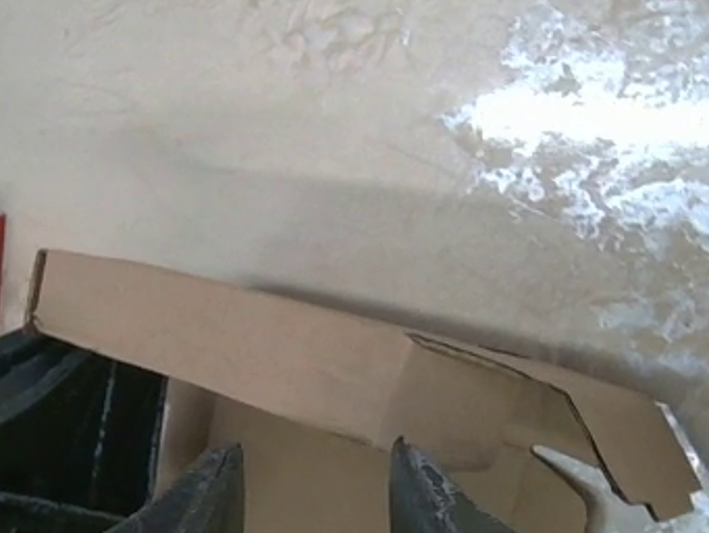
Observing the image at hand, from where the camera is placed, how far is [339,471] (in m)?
0.280

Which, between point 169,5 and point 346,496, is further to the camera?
point 169,5

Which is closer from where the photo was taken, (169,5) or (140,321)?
(140,321)

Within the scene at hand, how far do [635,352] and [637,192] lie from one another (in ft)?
0.136

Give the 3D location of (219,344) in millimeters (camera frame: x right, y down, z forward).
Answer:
(-32, 19, 193)

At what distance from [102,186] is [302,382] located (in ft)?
0.716

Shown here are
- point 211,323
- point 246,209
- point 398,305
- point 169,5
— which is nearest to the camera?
point 211,323

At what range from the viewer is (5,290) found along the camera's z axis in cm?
41.6

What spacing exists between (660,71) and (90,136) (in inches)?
9.68

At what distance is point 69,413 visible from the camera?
0.234m

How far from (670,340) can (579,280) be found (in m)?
0.029

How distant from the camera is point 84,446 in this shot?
0.785 feet

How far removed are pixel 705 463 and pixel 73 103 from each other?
0.981 ft

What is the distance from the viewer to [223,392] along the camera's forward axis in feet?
0.622

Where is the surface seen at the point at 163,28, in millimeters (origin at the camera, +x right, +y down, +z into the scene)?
(-76, -93, 332)

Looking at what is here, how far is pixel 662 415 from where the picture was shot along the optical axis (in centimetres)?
20.1

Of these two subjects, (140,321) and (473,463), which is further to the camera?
(140,321)

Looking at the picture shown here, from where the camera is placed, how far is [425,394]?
16.6 centimetres

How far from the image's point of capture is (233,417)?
0.310 m

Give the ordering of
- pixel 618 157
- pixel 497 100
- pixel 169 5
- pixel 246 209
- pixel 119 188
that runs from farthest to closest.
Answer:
1. pixel 119 188
2. pixel 169 5
3. pixel 246 209
4. pixel 497 100
5. pixel 618 157

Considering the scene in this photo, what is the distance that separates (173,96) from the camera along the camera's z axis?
0.330m

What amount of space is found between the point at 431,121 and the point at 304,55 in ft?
0.191

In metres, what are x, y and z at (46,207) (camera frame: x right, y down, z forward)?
(-0.147, -0.028, 0.389)
